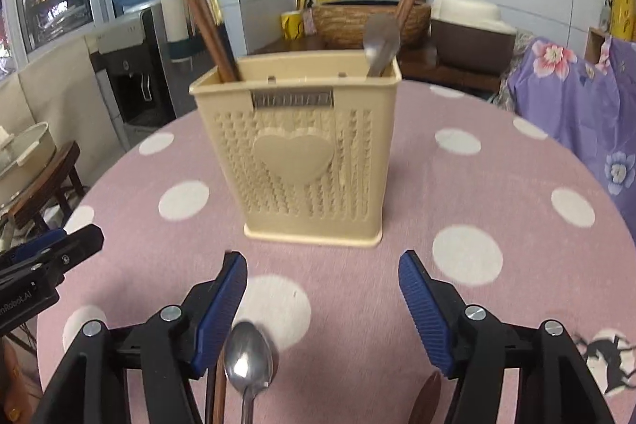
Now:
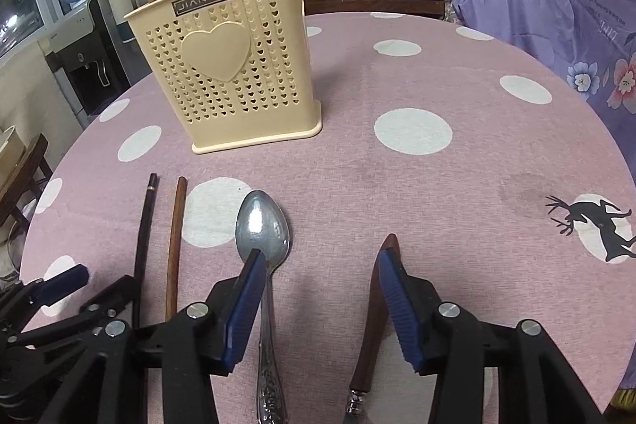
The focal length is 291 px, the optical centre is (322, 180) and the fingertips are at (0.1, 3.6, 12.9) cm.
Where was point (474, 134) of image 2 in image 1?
[521, 263]
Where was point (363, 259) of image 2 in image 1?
[406, 388]
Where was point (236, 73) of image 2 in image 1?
[309, 180]
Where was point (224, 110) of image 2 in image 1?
[287, 208]
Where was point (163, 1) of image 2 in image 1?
[241, 88]
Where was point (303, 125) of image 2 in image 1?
[365, 235]
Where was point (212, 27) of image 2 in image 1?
[293, 130]
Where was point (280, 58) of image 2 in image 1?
[360, 175]
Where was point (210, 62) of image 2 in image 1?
[284, 165]
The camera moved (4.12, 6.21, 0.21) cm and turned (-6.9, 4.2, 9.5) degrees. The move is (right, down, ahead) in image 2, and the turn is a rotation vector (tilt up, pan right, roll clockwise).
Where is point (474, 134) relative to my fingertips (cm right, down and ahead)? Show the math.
In image 1: (521, 263)
Lens distortion: too large to triangulate
Estimated depth ≈ 23.6 cm
Right of the camera ≈ 13.8 cm
Down from the camera ≈ -4.2 cm
Offset = (right, down, depth) - fingertips = (13.8, -4.2, 23.6) - (0.1, 3.6, 12.9) = (13.7, -7.8, 10.7) cm
Between the fingers? no
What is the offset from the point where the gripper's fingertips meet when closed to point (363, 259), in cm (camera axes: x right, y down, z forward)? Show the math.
In image 1: (406, 388)
Lens distortion: too large to triangulate
Estimated depth ≈ 17.3 cm
Right of the camera = (x - centre x) * depth / focal length = (363 - 322) * 17.3 / 291 = 2.4 cm
Down from the camera = (y - centre y) * depth / focal length = (259 - 180) * 17.3 / 291 = 4.7 cm
Offset = (right, down, depth) - fingertips = (2.4, 4.7, 17.3) - (0.1, 3.6, 12.9) = (2.3, 1.1, 4.4) cm
Between the fingers? no
